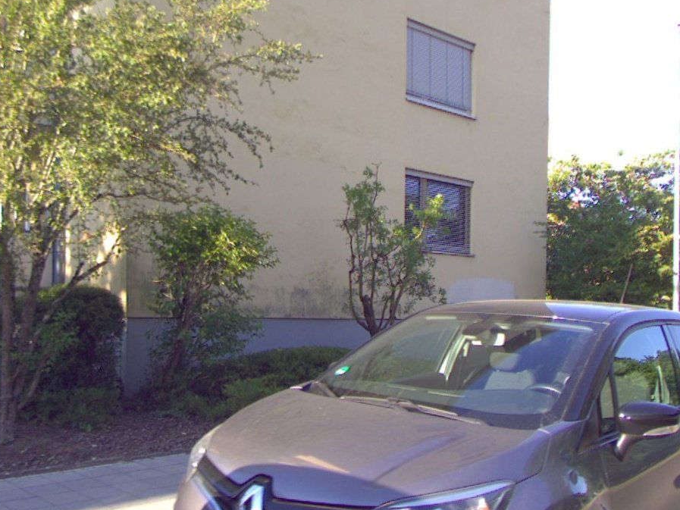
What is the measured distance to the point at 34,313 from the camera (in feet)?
22.5

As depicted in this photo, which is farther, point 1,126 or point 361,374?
point 1,126

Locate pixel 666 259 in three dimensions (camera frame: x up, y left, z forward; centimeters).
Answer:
(-13, -652, 1618)

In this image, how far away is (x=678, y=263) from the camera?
52.3 feet

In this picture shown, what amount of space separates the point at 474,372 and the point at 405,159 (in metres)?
10.1

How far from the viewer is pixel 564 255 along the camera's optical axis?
753 inches

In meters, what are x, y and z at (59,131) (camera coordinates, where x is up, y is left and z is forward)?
(0.95, 2.23, 5.85)

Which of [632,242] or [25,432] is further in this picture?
[632,242]

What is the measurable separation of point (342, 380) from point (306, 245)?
8.99m

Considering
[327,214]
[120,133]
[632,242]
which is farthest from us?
[632,242]

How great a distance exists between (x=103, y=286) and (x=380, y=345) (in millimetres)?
5495

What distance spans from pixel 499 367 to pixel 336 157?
28.9 ft

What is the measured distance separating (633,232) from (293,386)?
13945 millimetres

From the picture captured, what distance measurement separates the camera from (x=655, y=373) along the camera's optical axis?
4106 millimetres

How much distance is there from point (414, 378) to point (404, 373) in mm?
89

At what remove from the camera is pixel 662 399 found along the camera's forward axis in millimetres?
4118

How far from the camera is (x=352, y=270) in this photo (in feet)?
44.1

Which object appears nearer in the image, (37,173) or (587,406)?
(587,406)

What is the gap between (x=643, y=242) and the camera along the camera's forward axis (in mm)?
15931

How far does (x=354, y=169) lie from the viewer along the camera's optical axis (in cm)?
1356

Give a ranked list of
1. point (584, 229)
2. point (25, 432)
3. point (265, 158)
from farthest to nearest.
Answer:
point (584, 229) > point (265, 158) > point (25, 432)

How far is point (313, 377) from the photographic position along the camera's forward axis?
3976mm

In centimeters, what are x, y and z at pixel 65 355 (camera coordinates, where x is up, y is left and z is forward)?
(-109, 308, 813)
